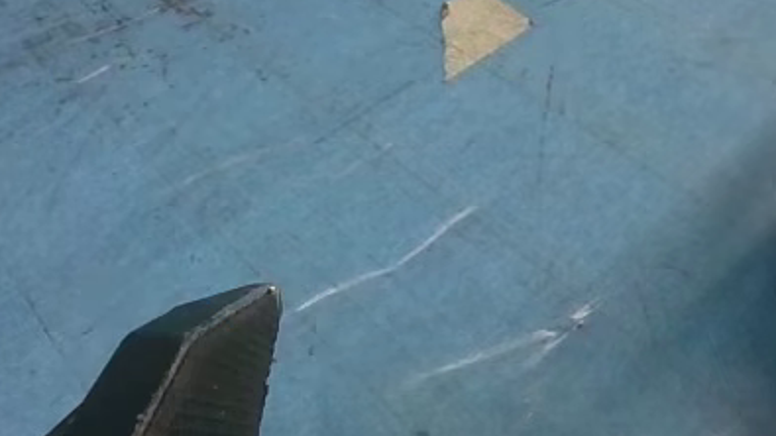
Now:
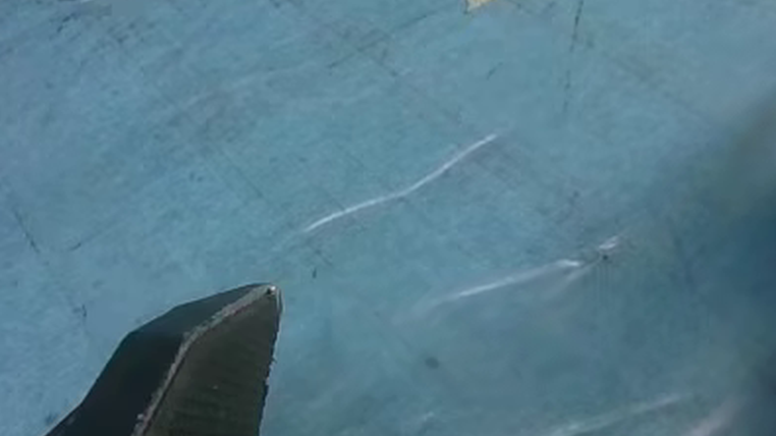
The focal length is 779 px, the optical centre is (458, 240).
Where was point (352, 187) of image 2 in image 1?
[343, 264]
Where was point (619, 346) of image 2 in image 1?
[594, 413]
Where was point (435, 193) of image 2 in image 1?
[420, 267]
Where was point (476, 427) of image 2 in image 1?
out of view
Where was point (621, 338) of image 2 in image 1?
[596, 405]
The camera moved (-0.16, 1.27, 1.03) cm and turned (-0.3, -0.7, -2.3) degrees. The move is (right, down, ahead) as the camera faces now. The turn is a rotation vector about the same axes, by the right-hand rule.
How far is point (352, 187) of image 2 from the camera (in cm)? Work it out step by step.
Same point in image 1: (343, 264)
Lens distortion: small
Corrected for the turn = (343, 264) rotated by (0.3, 0.7, 2.3) degrees = (352, 255)
Shift in y = 255 - 187 = 68 px
Pixels from centre = 255 - 240 = 15 px
Depth = (focal length · move down - pixels from centre · move ahead) / shift = (779 · 1.27 - 15 · 1.03) / 68 = (989.33 - 15.45) / 68 = 973.88 / 68 = 14.3 cm
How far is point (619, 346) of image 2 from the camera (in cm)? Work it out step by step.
Same point in image 1: (594, 413)
Lens distortion: small
Corrected for the turn = (594, 413) rotated by (0.3, 0.7, 2.3) degrees = (597, 415)
Shift in y = 415 - 346 = 69 px
Pixels from centre = 415 - 240 = 175 px
Depth = (focal length · move down - pixels from centre · move ahead) / shift = (779 · 1.27 - 175 · 1.03) / 69 = (989.33 - 180.25) / 69 = 809.08 / 69 = 11.7 cm
